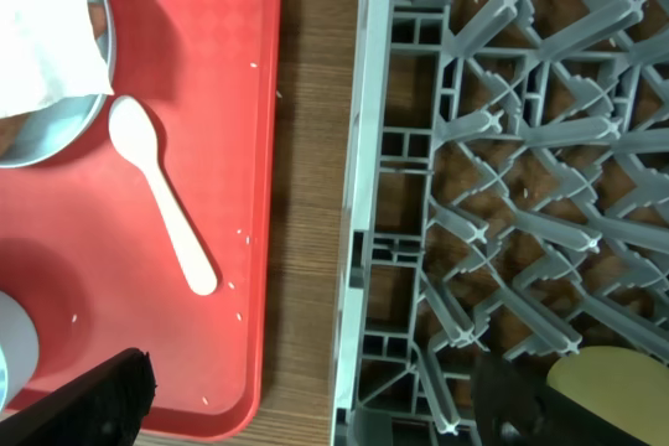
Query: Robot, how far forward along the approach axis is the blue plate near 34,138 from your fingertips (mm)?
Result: 224 millimetres
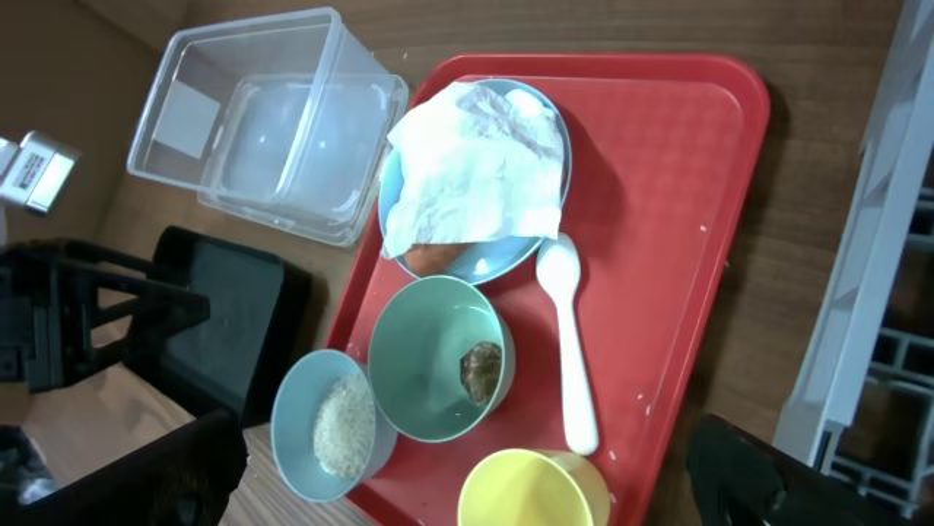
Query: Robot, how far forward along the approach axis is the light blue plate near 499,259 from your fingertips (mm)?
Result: 276 millimetres
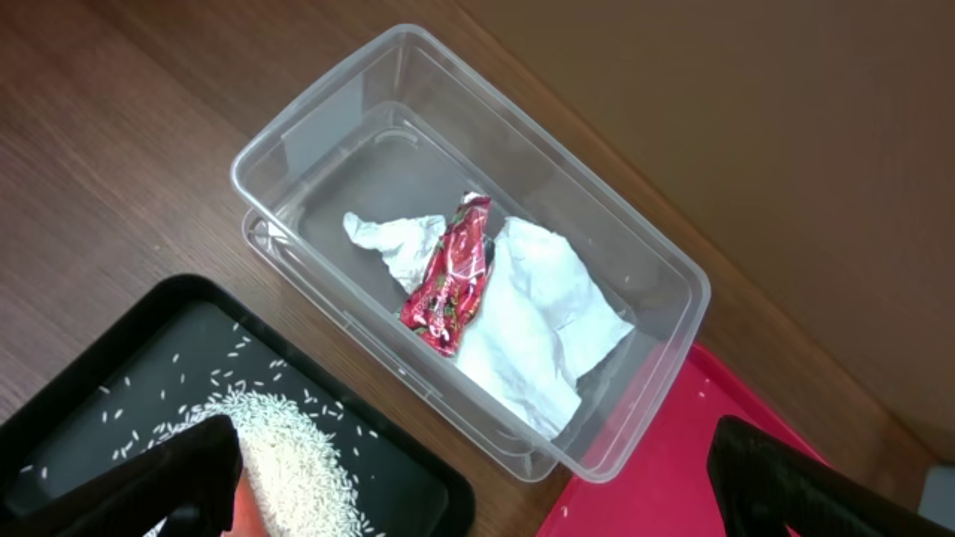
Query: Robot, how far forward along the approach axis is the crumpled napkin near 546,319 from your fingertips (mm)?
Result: 280 millimetres
